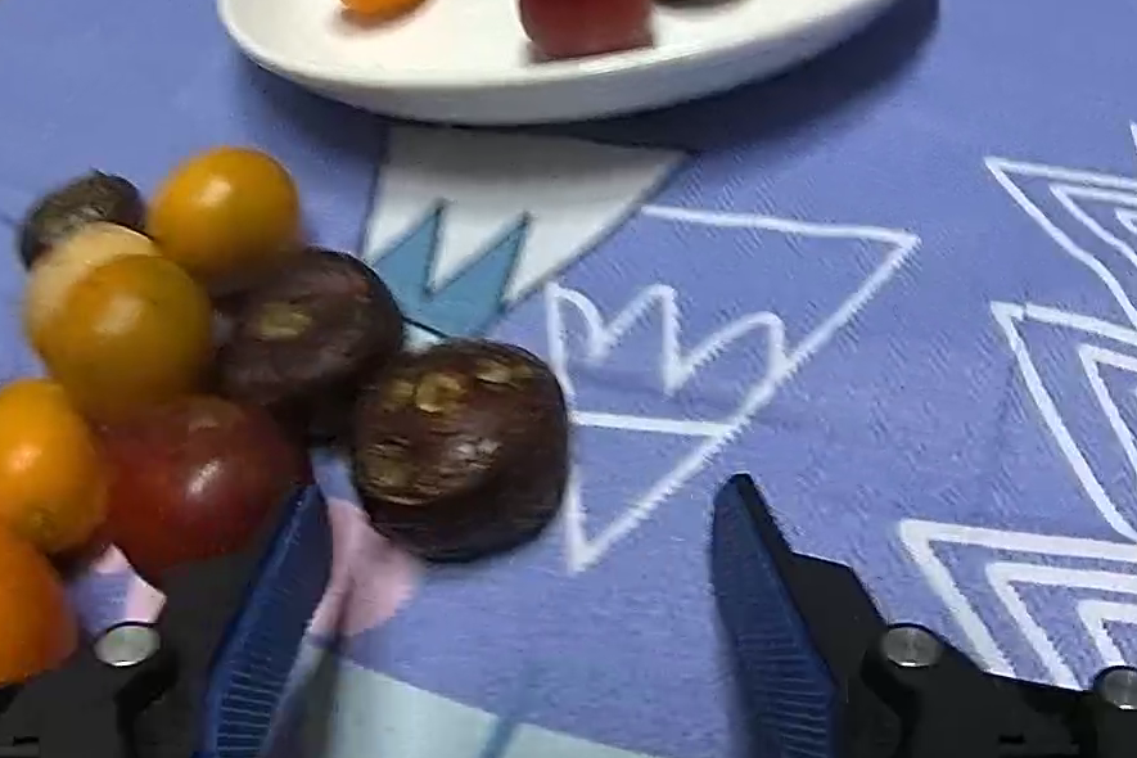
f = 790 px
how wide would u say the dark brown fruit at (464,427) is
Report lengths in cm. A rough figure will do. 4 centimeters
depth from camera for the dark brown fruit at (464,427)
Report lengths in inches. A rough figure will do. 5 inches
